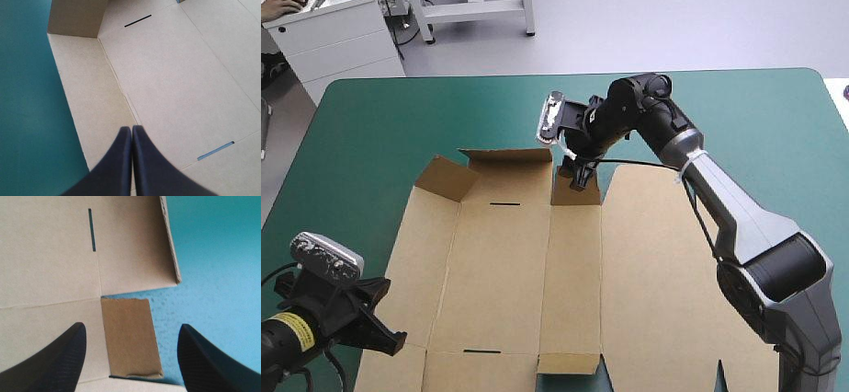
Q: Given 30 inches, is the box panel near (175, 81) nearer the camera than that? Answer yes or no.
A: yes
Q: Which is more close to camera, the point at (104, 163) or the point at (144, 73)?
A: the point at (104, 163)
Q: What depth does the camera see the point at (129, 106) at (inches)?
A: approx. 13.3 inches
Q: Note to self: check how much farther the point at (251, 81) is from the camera than the point at (197, 185). Measure in inches.
A: approx. 10.6 inches
Q: Range to the point at (212, 165) (inches)?
A: approx. 11.4 inches
Q: Compute the depth of the point at (212, 71) in camera coordinates. Measure in inches.
A: approx. 13.6 inches
